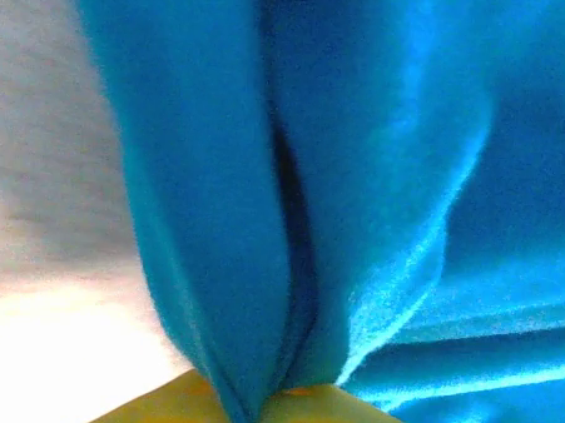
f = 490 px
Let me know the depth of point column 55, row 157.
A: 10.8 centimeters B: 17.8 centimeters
A
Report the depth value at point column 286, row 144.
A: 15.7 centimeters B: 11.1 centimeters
B
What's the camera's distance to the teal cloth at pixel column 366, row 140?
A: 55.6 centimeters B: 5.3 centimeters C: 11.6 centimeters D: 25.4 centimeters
C
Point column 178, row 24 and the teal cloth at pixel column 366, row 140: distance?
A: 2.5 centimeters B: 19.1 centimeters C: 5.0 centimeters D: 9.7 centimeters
C
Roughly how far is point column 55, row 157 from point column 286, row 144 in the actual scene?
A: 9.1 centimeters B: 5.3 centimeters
B
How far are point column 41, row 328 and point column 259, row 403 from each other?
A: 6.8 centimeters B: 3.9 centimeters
A
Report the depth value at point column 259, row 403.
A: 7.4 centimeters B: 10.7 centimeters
A
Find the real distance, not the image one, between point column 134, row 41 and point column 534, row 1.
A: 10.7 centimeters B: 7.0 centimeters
A
